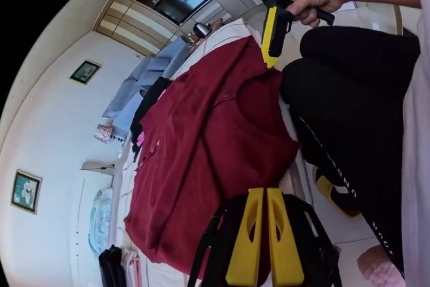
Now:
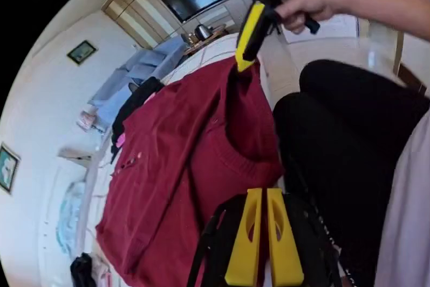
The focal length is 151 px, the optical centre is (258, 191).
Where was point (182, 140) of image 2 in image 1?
[194, 115]
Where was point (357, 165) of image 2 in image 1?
[367, 109]
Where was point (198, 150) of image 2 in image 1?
[210, 121]
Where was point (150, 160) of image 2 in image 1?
[168, 141]
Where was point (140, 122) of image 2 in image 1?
[156, 117]
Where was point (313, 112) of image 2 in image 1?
[316, 72]
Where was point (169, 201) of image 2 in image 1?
[187, 171]
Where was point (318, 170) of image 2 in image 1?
[329, 123]
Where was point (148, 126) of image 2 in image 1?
[164, 117]
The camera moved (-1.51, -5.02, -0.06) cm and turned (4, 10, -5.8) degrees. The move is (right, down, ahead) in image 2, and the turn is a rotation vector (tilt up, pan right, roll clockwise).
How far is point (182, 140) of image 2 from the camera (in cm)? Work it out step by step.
Same point in image 1: (194, 115)
Lens distortion: too large to triangulate
Depth ≈ 25.3 cm
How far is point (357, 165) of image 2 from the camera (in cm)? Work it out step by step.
Same point in image 1: (367, 109)
Lens distortion: too large to triangulate
Depth ≈ 19.8 cm
